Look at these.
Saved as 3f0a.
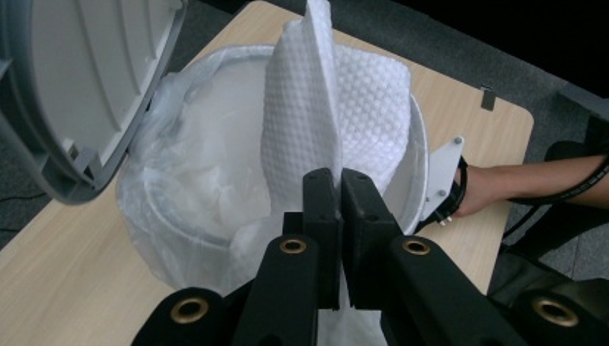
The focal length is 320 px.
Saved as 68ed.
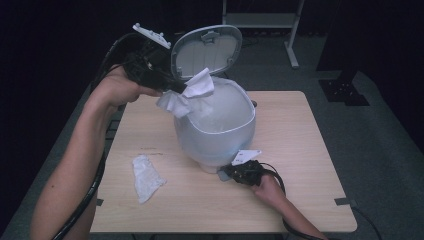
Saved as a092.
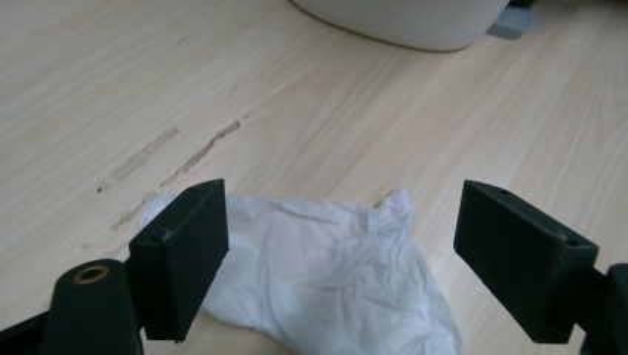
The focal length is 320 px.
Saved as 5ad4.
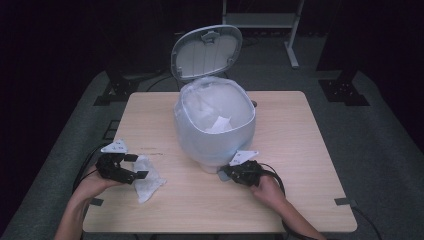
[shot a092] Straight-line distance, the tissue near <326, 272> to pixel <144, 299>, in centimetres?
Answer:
11.2 centimetres
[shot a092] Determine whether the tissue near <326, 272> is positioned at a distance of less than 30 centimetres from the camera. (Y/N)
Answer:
Y
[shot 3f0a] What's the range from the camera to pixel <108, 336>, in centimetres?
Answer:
38.9 centimetres
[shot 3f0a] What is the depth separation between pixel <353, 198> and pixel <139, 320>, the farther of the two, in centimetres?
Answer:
30.9 centimetres
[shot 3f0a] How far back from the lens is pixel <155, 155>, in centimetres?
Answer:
22.7 centimetres
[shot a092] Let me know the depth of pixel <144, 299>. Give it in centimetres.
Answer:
6.6 centimetres
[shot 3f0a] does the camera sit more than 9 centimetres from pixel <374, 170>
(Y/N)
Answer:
Y
